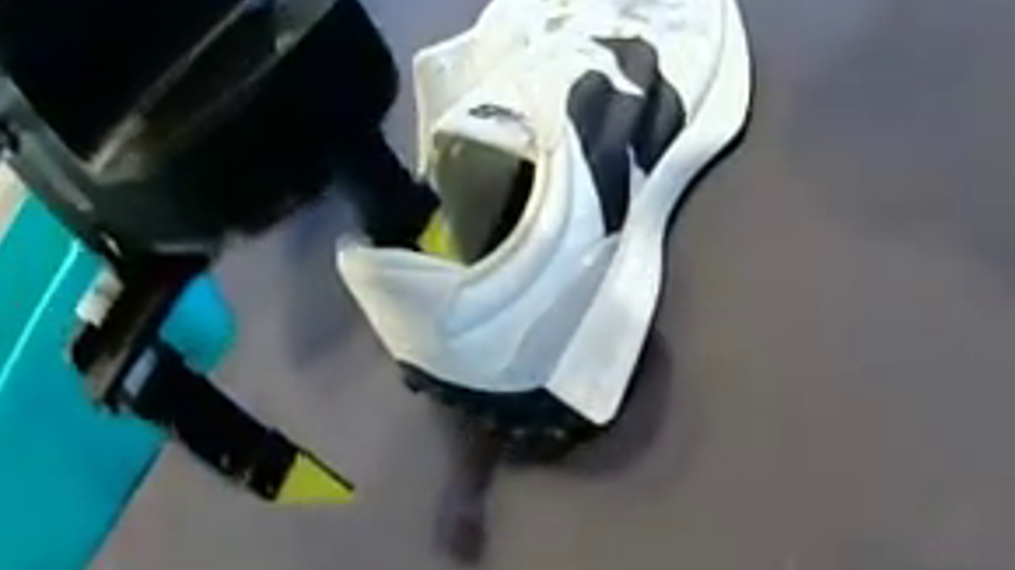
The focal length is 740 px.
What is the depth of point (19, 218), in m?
0.633
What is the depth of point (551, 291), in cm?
27.7
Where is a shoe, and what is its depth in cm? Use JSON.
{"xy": [593, 89], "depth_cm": 29.4}
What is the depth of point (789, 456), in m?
0.265
